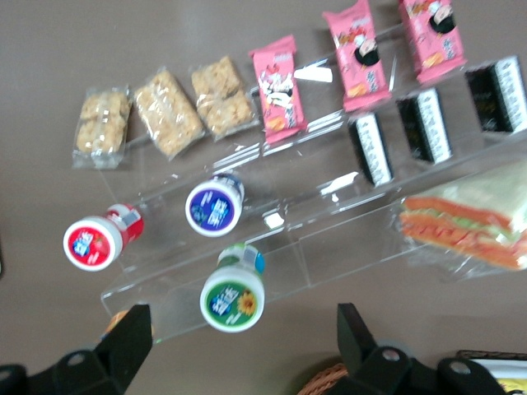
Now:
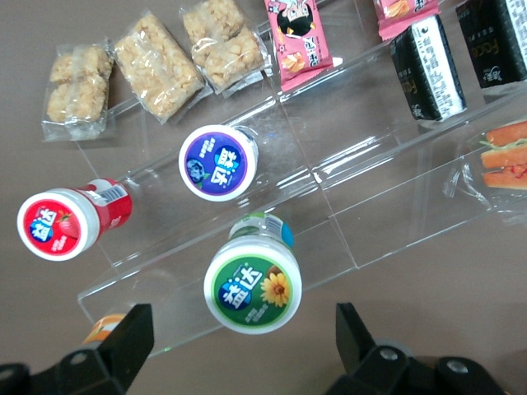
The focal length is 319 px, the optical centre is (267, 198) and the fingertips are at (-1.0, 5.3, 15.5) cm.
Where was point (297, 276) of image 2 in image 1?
[262, 295]
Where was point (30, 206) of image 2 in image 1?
[74, 230]
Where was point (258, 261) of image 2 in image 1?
[237, 284]
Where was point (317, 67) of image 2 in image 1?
[294, 127]
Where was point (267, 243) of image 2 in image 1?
[243, 273]
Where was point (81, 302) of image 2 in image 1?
[103, 300]
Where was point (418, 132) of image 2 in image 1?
[364, 187]
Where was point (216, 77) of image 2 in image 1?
[215, 129]
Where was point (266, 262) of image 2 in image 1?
[242, 285]
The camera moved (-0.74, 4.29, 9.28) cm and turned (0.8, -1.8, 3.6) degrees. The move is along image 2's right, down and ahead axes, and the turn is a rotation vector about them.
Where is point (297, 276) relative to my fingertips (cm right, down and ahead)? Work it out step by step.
Match in image 1: (262, 295)
Lens distortion: small
Without the rotation = (262, 295) rotated by (-0.8, 1.8, -3.6) degrees = (278, 300)
Shift in y = 300 − 276 = 24 px
Pixels from centre = 300 − 198 = 102 px
Depth = (focal length × move down − pixels from centre × move ahead) ÷ shift = (319 × 4.29 − 102 × 9.28) ÷ 24 = (1368.51 − 946.56) ÷ 24 = 421.95 ÷ 24 = 17.6 cm
Right of the camera = (x − centre x) × depth ÷ focal length = (297 − 267) × 17.6 ÷ 319 = 1.7 cm
Down from the camera = (y − centre y) × depth ÷ focal length = (276 − 198) × 17.6 ÷ 319 = 4.3 cm
Offset = (right, down, depth) − fingertips = (1.7, 4.3, 17.6) − (-1.0, 5.3, 15.5) = (2.7, -1.0, 2.1) cm
If I closed now, would that point be between the fingertips? no
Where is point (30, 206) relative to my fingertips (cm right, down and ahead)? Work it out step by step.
Match in image 1: (74, 230)
Lens distortion: small
Without the rotation = (74, 230) rotated by (-0.8, 1.8, -3.6) degrees = (90, 245)
Shift in x = 90 − 30 = 60 px
Pixels from centre = 90 − 267 = -177 px
Depth = (focal length × move right − pixels from centre × move ahead) ÷ shift = (319 × (-0.74) − (-177) × 9.28) ÷ 60 = (-236.06 − (-1642.56)) ÷ 60 = 1406.5 ÷ 60 = 23.4 cm
Right of the camera ≈ -17.7 cm
Down from the camera ≈ 0.7 cm
Offset = (right, down, depth) − fingertips = (-17.7, 0.7, 23.4) − (-1.0, 5.3, 15.5) = (-16.7, -4.6, 7.9) cm
If I closed now, would that point be between the fingertips? no
